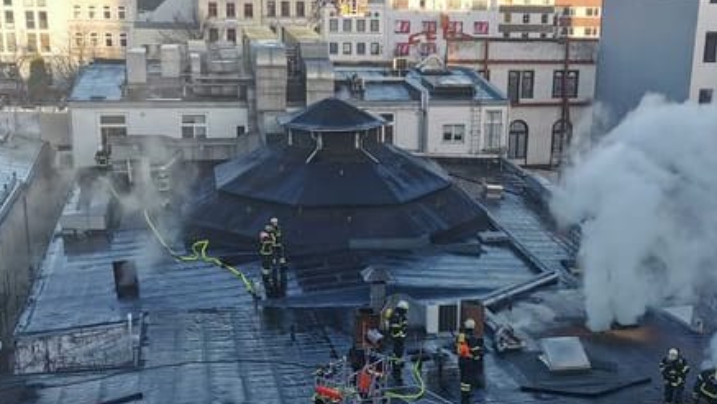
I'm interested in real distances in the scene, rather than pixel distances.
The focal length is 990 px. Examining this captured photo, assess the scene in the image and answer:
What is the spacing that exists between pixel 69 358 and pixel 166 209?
14619mm

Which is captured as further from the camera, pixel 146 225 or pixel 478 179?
pixel 478 179

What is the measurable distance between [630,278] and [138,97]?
106ft

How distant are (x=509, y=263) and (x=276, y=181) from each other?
29.3 ft

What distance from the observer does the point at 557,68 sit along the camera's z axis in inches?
2845

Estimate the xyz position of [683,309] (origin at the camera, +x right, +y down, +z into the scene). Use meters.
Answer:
(9.56, 3.15, 28.48)

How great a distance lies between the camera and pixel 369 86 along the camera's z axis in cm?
5695

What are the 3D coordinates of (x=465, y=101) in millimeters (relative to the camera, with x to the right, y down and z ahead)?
(5680, -5344, 52728)

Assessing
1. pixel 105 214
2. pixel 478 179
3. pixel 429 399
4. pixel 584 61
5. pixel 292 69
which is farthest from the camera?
pixel 584 61

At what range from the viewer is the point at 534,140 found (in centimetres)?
7302

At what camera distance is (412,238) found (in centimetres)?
3375

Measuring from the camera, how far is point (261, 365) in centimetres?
2476

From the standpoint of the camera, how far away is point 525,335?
2637cm

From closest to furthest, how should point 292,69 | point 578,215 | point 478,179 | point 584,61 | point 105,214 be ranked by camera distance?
point 578,215 < point 105,214 < point 478,179 < point 292,69 < point 584,61

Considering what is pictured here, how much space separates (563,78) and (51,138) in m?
35.4

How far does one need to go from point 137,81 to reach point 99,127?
329cm

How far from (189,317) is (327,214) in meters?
7.39

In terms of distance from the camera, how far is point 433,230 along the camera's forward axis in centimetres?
3437

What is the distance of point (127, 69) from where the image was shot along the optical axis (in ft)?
174

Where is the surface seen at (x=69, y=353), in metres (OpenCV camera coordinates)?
(-7.39, 3.91, 25.94)

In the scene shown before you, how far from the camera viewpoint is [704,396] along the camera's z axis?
21673 mm

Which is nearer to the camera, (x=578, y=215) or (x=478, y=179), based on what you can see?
(x=578, y=215)

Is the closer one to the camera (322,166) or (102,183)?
(322,166)
